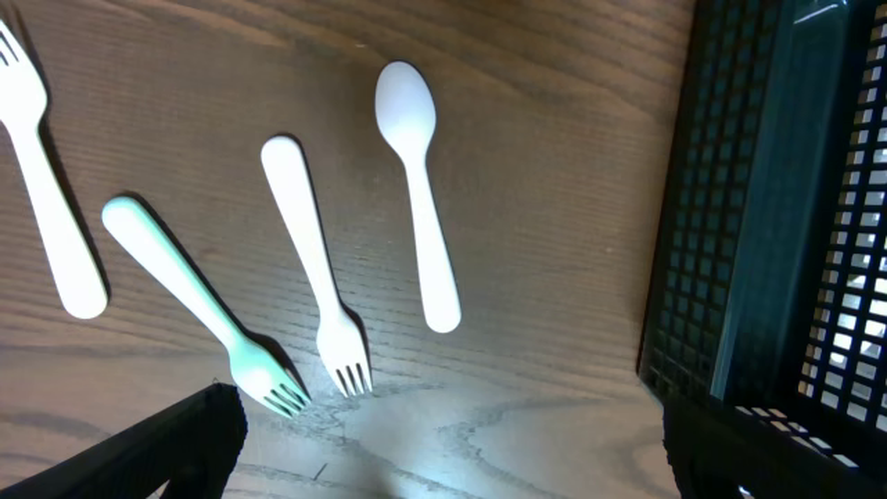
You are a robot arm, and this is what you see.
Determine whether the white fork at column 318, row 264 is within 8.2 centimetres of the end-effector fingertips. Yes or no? no
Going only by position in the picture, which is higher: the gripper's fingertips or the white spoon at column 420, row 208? the white spoon at column 420, row 208
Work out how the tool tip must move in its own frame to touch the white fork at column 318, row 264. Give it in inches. left by 3.0 inches, down by 2.1 inches, forward by 6.5 inches
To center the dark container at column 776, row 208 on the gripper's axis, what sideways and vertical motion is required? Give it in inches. right by 8.5 inches, down by 1.2 inches
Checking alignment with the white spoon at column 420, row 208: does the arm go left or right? left
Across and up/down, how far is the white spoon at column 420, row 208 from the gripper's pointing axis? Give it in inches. left by 0.6 inches, down by 0.9 inches
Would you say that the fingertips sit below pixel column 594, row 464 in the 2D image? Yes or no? no
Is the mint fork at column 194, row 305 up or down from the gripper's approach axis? down
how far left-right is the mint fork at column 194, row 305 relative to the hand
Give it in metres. left by 0.146 metres
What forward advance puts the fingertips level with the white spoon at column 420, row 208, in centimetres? about 18.2 centimetres
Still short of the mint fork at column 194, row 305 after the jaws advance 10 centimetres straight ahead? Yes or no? yes
